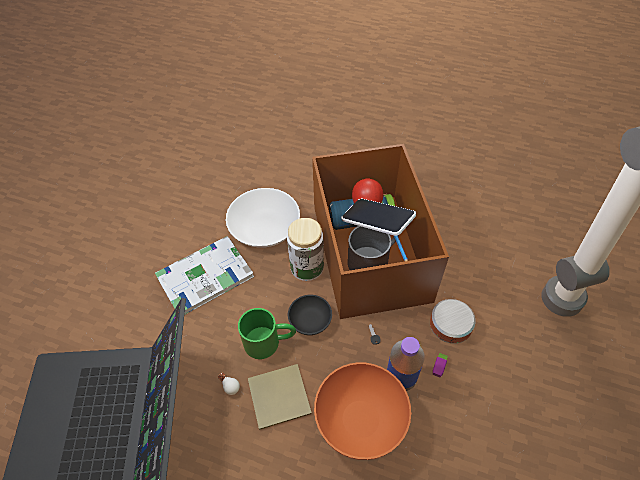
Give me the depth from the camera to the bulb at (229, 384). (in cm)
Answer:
95.7 cm
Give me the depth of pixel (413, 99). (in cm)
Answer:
146.7 cm
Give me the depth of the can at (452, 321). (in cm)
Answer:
101.9 cm
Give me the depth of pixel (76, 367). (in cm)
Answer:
100.1 cm
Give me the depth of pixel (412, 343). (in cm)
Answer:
88.1 cm
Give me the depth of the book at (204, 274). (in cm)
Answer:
111.7 cm
